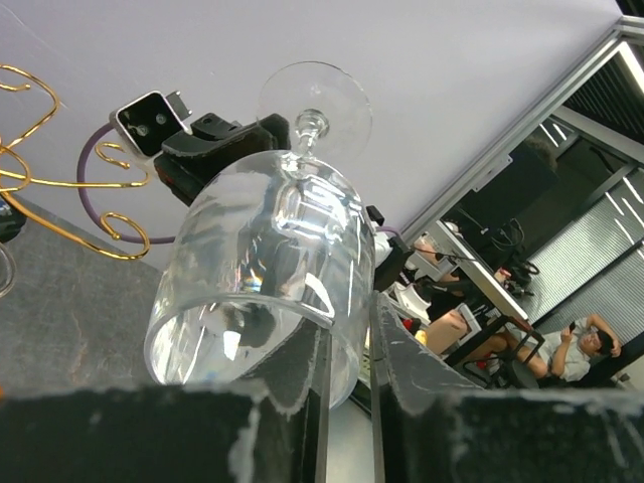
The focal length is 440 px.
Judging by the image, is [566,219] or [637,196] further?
[566,219]

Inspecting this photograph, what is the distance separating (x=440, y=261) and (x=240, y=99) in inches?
27.33

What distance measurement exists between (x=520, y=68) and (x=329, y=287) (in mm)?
803

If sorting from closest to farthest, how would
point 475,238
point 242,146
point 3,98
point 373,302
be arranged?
point 373,302 < point 242,146 < point 3,98 < point 475,238

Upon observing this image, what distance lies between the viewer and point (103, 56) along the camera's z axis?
0.72 m

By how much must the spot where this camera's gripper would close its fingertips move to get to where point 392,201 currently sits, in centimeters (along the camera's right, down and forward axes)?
(13.4, -10.0, 73.6)

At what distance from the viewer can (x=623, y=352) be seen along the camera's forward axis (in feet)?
11.61

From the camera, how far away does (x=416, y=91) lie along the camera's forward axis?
0.77 m

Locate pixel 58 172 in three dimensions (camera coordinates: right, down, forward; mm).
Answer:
(-460, -121, 806)

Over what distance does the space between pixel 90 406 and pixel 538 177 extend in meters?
1.12

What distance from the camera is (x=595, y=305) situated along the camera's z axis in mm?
3896

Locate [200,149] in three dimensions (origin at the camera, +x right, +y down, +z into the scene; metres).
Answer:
(-0.084, -0.064, 0.314)

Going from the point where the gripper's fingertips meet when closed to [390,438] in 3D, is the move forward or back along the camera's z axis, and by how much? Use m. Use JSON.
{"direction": "back", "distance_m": 0.101}

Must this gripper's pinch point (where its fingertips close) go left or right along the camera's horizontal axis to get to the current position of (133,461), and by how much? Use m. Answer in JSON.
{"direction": "left", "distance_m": 0.025}

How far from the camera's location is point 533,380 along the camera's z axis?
3.45 m

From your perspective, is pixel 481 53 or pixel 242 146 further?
pixel 481 53

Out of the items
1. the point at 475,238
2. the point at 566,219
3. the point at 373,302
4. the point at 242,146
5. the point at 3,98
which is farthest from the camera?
the point at 566,219

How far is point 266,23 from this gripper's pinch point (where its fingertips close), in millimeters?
671

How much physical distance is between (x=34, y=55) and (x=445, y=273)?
986 mm

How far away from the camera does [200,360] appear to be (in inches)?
4.86

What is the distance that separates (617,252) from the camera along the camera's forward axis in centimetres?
392.4

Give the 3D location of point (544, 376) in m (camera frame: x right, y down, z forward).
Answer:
(1.906, 1.160, 3.542)

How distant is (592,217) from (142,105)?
16.054 ft

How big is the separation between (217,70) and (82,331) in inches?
18.01

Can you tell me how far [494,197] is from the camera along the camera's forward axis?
3.366 ft

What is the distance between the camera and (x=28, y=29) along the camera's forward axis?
69.3 centimetres

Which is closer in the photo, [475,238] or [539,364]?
[475,238]
